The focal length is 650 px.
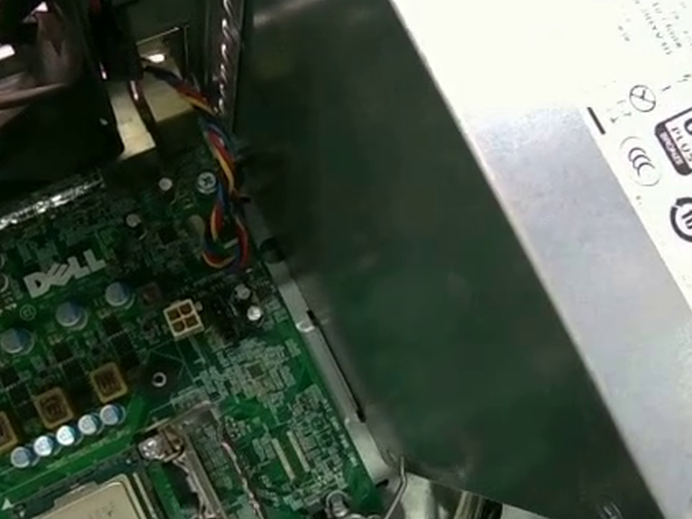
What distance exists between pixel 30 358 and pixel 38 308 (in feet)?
0.055

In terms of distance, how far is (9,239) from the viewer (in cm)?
21.3

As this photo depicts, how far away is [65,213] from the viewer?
0.721 feet

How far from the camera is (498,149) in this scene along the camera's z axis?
96 mm

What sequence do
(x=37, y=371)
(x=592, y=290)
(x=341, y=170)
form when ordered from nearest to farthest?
1. (x=592, y=290)
2. (x=341, y=170)
3. (x=37, y=371)

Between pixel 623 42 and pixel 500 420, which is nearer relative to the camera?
pixel 623 42

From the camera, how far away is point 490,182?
0.095 meters

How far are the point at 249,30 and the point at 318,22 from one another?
0.046 metres

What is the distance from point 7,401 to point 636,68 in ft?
0.649

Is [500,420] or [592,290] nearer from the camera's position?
[592,290]

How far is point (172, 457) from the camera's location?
20.8 centimetres

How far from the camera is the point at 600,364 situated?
0.300 feet

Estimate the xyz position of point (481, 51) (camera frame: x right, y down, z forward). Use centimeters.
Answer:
(2.0, -3.0, 9.8)

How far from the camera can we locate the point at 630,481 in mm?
93

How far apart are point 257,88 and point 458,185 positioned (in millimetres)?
94

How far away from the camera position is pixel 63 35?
14.9 cm

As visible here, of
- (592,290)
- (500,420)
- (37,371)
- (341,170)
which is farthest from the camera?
(37,371)

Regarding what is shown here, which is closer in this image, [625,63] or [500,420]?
[625,63]

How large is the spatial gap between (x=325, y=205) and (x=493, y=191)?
0.079m

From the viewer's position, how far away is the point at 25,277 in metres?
0.212

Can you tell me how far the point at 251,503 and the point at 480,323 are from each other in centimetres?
13.0

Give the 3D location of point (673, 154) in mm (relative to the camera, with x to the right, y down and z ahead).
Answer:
(49, -16, 101)

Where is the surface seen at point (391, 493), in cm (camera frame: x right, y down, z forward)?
(1.6, 8.4, 23.2)
